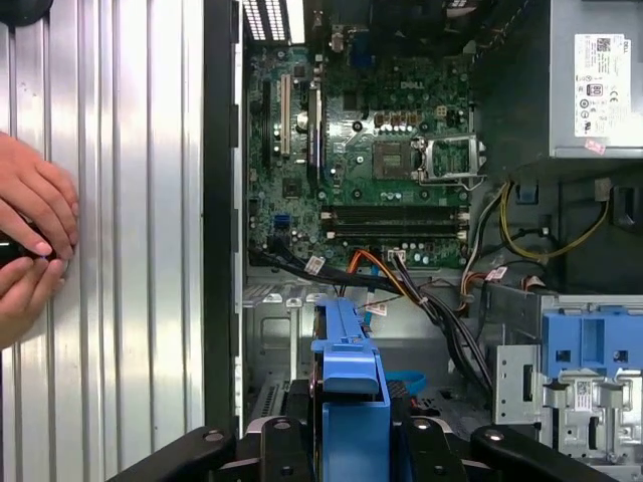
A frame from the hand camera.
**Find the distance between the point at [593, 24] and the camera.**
approximately 30.0 centimetres

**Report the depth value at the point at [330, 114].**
approximately 44.2 centimetres

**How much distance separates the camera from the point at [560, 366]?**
approximately 29.1 centimetres

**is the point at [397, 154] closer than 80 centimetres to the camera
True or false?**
true

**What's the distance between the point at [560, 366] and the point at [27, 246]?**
approximately 49.3 centimetres

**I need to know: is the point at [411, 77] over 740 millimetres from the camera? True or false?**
false

